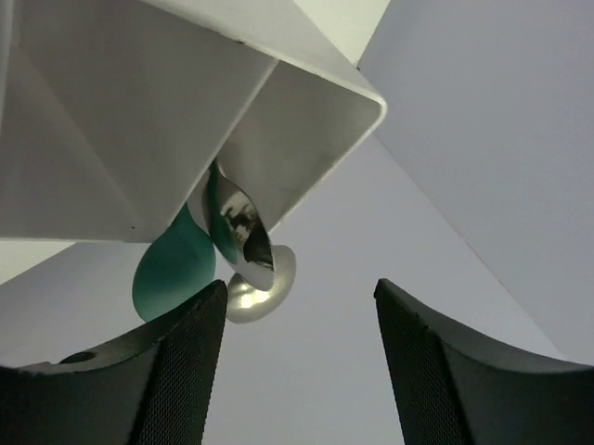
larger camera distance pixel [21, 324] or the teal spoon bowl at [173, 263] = pixel [21, 324]
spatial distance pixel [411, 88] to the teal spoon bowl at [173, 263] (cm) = 40
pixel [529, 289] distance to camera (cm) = 48
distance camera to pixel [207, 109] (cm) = 12
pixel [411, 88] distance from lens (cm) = 45
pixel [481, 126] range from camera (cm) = 40
